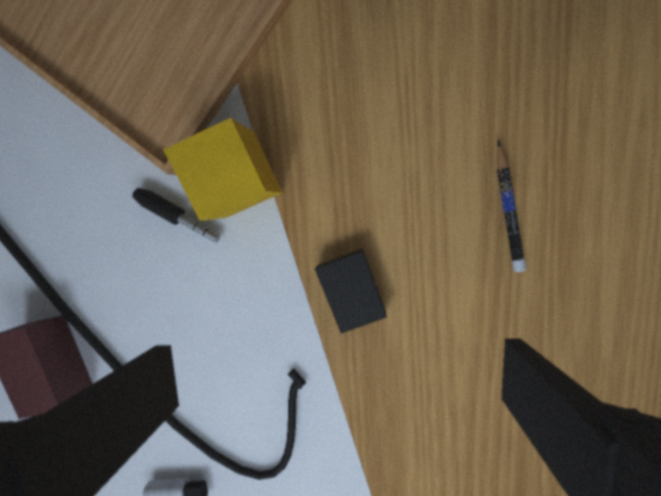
Image-frame vertical shift to point the fingers at the plug at pixel [175, 494] = Down.
lateral and vertical fingertip move to the block at pixel [223, 170] = Left 7.5 cm, up 7.1 cm.
point [425, 260] alignment move from the gripper axis = Right 5.0 cm, up 1.2 cm.
gripper-frame up/down to the plug at pixel [170, 212] = Up 4.6 cm.
offset from gripper axis to the pencil = Right 10.6 cm, up 4.7 cm.
fingertips → the block at pixel [350, 290] = 14.7 cm.
left/right shift for the plug at pixel [175, 494] = Left 14.3 cm.
